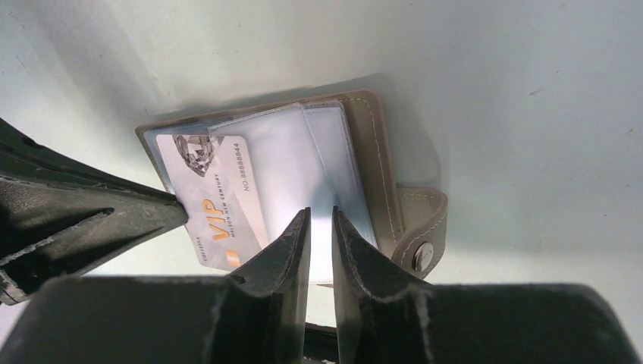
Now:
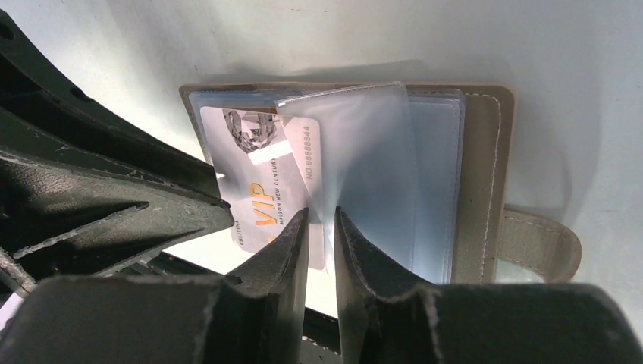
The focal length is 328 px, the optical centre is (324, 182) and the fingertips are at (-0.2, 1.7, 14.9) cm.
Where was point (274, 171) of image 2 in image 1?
[219, 186]
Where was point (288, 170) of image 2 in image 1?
[230, 185]
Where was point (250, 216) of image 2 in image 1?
[208, 231]
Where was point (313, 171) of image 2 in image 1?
[248, 183]
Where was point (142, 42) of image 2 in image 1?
[97, 94]
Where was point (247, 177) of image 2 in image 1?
[199, 194]
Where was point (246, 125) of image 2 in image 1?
[191, 147]
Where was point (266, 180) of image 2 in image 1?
[214, 196]
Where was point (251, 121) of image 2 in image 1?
[194, 143]
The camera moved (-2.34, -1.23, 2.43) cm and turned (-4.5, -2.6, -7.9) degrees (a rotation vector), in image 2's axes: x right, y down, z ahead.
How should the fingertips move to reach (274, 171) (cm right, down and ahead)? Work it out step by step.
In image 1: (219, 186)
Lens distortion: small
Without the rotation = (219, 186) rotated by (4.5, 2.6, 7.9) degrees = (237, 147)
Parallax in x = 237 - 274 = -37 px
Pixels from centre = 237 - 324 = -87 px
Depth = (focal length × move right - pixels from centre × move ahead) / parallax = (328 × (-2.34) - (-87) × 2.43) / (-37) = (-767.52 - (-211.41)) / (-37) = -556.11 / (-37) = 15.0 cm
Right of the camera = (x - centre x) × depth / focal length = (274 - 324) × 15.0 / 328 = -2.3 cm
Down from the camera = (y - centre y) × depth / focal length = (171 - 182) × 15.0 / 328 = -0.5 cm
From the fingertips = (right, down, depth) - fingertips = (-2.3, -0.5, 15.0) - (-0.2, 1.7, 14.9) = (-2.1, -2.2, 0.1) cm
Would closing now pinch that exact spot? no
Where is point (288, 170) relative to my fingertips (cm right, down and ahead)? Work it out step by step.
In image 1: (230, 185)
Lens distortion: small
Without the rotation = (230, 185) rotated by (4.5, 2.6, 7.9) degrees = (248, 148)
Parallax in x = 248 - 288 = -40 px
Pixels from centre = 248 - 324 = -76 px
Depth = (focal length × move right - pixels from centre × move ahead) / parallax = (328 × (-2.34) - (-76) × 2.43) / (-40) = (-767.52 - (-184.68)) / (-40) = -582.84 / (-40) = 14.6 cm
Right of the camera = (x - centre x) × depth / focal length = (288 - 324) × 14.6 / 328 = -1.6 cm
Down from the camera = (y - centre y) × depth / focal length = (170 - 182) × 14.6 / 328 = -0.5 cm
From the fingertips = (right, down, depth) - fingertips = (-1.6, -0.5, 14.6) - (-0.2, 1.7, 14.9) = (-1.4, -2.2, -0.3) cm
Would closing now pinch that exact spot? maybe
